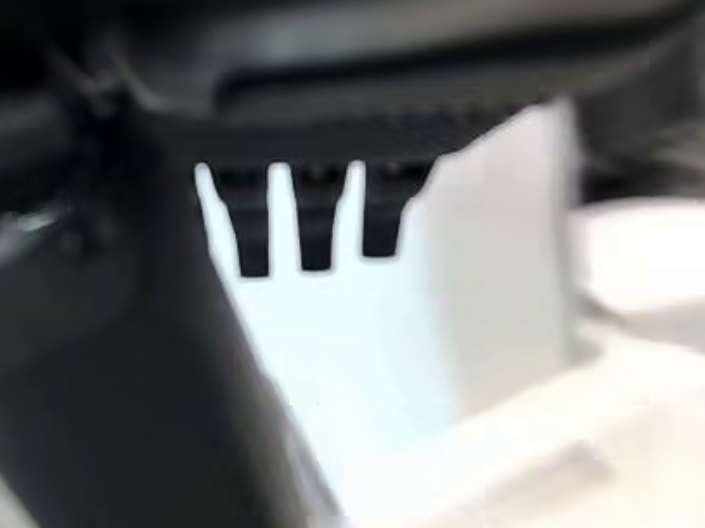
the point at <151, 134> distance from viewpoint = 0.06 metres
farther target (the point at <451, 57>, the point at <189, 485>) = the point at <189, 485>
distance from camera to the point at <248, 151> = 0.07 metres
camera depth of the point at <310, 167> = 0.09 metres
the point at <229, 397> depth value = 0.08 metres
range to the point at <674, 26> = 0.07 metres
